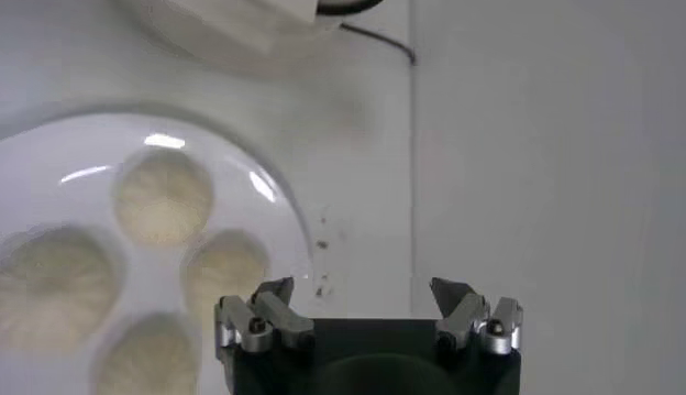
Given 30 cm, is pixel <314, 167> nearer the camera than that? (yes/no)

no

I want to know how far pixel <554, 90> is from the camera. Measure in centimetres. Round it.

39 cm

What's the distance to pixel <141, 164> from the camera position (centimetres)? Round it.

33 cm

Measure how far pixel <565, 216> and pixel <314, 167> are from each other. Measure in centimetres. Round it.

27 cm

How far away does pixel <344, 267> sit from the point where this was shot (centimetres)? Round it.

44 cm

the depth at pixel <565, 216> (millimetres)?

362 mm

